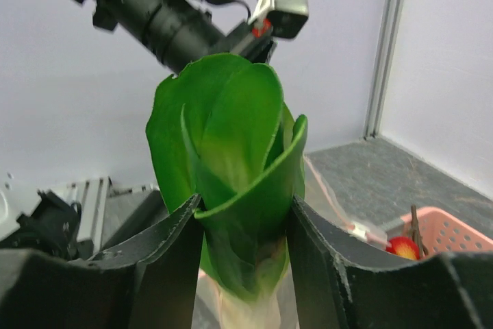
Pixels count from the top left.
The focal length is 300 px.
To be level with the pink basket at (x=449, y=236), the gripper must still advance 9.9 cm.
The off-center distance of the pink basket from the gripper centerline is 28.0 cm to the right.
